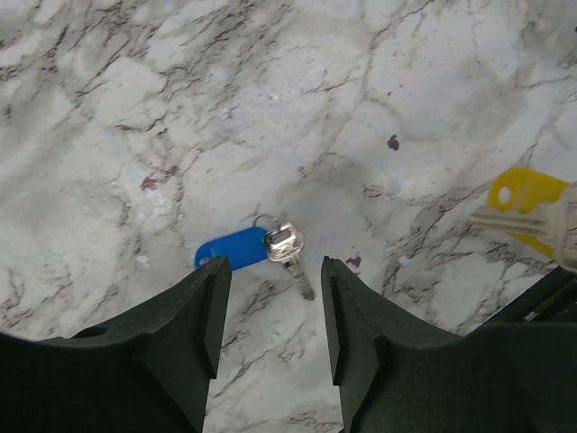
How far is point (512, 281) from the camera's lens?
24.3 cm

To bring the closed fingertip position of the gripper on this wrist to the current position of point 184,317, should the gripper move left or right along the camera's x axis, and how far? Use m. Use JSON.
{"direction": "left", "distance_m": 0.020}

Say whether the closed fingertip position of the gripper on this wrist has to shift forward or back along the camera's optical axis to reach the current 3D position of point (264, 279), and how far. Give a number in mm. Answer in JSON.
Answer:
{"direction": "forward", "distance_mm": 76}

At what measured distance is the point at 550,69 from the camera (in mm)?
227

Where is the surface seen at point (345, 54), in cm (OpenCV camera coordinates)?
(3.3, -10.1, 21.3)

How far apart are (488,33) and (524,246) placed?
0.465ft

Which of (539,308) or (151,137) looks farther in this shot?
(539,308)

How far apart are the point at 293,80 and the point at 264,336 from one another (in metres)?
0.162

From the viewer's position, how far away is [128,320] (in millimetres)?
80

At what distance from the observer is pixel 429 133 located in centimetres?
22.4

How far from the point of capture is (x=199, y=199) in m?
0.215

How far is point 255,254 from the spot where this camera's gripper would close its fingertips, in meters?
0.070

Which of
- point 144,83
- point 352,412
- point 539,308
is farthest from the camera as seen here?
point 539,308

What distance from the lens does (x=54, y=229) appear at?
0.209m

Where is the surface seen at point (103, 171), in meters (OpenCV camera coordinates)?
(-0.111, -0.029, 0.207)

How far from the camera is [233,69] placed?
0.208 metres

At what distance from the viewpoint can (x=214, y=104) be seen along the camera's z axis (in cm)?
20.9

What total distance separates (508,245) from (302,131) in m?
0.160

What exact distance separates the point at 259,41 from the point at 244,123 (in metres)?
0.048

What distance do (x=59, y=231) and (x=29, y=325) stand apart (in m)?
0.062

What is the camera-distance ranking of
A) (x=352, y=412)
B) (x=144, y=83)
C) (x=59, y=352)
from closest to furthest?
(x=59, y=352) < (x=352, y=412) < (x=144, y=83)

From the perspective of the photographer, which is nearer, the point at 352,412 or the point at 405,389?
the point at 405,389

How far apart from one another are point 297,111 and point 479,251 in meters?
0.153

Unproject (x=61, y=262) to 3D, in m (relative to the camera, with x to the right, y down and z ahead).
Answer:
(-0.139, 0.025, 0.211)

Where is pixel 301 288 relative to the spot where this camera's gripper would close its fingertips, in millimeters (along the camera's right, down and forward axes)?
(13, 24, 79)

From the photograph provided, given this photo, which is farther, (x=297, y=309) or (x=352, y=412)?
(x=297, y=309)

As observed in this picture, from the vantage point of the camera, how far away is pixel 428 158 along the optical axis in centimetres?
22.6
